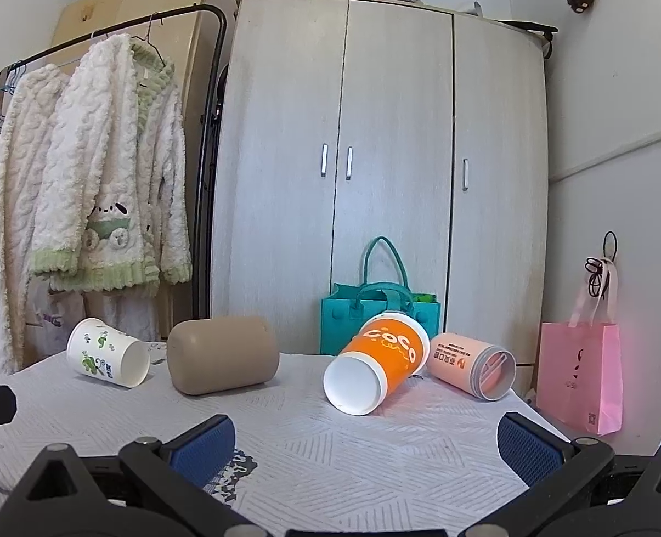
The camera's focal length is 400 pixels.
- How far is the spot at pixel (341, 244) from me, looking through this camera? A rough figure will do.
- roughly 116 centimetres
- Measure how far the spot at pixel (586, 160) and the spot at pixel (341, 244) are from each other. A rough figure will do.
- roughly 78 centimetres
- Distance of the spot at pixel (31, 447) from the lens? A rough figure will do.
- roughly 22 centimetres
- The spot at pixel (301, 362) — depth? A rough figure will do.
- roughly 53 centimetres
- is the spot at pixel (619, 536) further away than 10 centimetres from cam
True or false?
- false
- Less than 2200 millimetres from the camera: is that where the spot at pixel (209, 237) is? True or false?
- true
